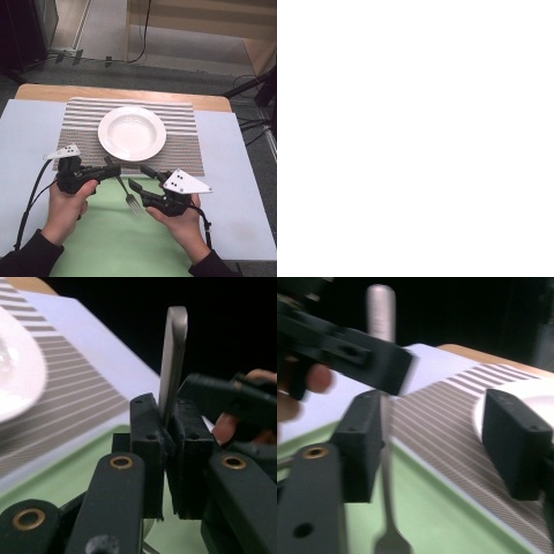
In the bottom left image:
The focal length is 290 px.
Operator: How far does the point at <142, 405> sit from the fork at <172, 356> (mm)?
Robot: Just about 31 mm.
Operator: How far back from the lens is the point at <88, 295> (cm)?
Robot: I'd estimate 122 cm.
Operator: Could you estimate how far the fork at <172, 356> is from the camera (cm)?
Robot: Maybe 8 cm.
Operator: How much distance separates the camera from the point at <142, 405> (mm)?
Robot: 107 mm or so.
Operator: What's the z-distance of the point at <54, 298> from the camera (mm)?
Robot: Looks like 503 mm.
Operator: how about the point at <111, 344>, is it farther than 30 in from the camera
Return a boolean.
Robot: false
